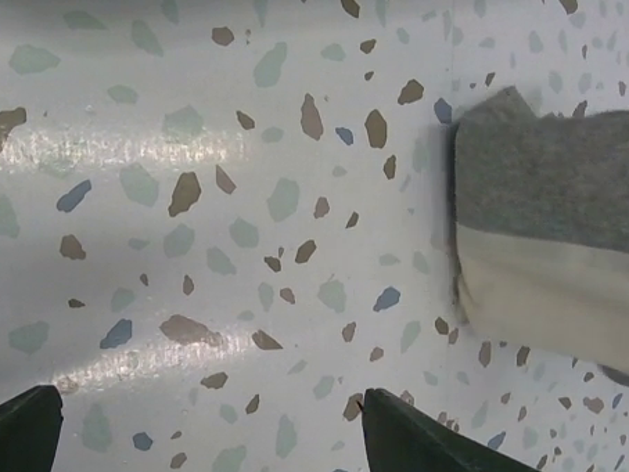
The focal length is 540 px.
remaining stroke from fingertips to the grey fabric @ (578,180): 12.4 cm
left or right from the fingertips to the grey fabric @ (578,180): Right
